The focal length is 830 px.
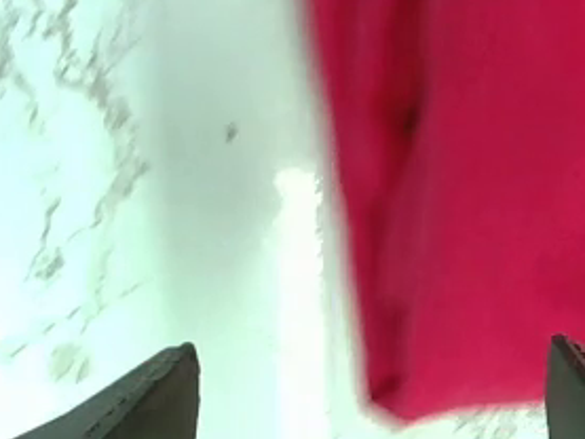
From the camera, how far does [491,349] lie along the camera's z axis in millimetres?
256

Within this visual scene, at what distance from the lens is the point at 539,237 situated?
25.3 cm

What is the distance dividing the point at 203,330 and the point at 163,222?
3.6 cm

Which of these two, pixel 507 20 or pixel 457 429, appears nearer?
pixel 507 20

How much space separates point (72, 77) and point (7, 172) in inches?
1.29

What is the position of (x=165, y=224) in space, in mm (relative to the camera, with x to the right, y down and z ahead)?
(-38, 2, 255)

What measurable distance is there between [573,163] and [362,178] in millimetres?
66

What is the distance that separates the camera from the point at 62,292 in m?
0.25

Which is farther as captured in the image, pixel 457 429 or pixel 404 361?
pixel 457 429

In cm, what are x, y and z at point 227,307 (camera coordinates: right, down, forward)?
(-2.0, 2.8, 26.3)

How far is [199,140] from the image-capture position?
25.4 centimetres

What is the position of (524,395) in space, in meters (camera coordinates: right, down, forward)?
(0.077, 0.058, 0.266)

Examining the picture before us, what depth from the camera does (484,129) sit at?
0.25m

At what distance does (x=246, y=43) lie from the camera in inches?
9.95

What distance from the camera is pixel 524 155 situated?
0.25m

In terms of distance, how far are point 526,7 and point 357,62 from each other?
0.174ft

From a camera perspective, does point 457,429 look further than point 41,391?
Yes

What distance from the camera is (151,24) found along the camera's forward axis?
0.808 feet

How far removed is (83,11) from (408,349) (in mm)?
137

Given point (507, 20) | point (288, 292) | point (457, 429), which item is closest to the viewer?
point (507, 20)

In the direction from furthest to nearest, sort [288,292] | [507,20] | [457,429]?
1. [457,429]
2. [288,292]
3. [507,20]

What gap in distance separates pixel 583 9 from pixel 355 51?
0.07 meters

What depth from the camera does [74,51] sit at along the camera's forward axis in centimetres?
24.3
